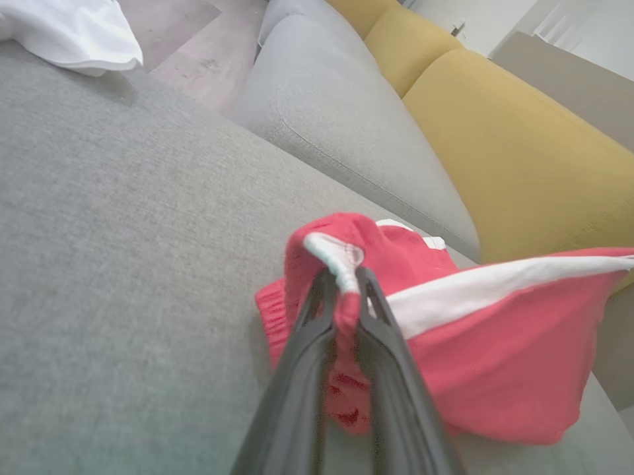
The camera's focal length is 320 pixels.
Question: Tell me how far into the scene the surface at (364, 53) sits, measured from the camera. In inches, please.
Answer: 58.2 in.

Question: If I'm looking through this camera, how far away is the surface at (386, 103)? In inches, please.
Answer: 36.4 in.

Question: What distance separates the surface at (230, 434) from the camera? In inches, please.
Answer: 4.9 in.

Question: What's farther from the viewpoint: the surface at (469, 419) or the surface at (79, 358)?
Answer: The surface at (469, 419).

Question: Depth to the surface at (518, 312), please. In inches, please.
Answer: 5.5 in.

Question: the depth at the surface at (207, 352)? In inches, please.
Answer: 5.6 in.

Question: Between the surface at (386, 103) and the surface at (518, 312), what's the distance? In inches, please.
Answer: 35.3 in.

